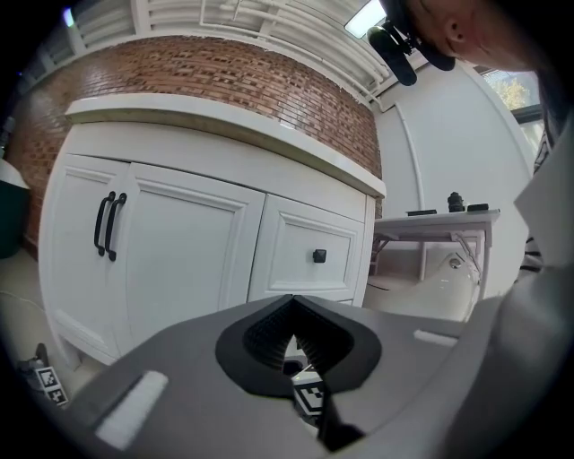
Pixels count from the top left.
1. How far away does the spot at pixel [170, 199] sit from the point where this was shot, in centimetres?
19.1 centimetres
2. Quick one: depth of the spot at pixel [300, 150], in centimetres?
25.2 centimetres
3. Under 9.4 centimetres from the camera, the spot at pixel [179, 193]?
No
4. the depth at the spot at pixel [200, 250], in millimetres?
208 millimetres
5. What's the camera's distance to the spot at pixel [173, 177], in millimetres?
192 millimetres
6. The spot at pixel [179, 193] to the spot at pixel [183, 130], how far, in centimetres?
13.7 centimetres
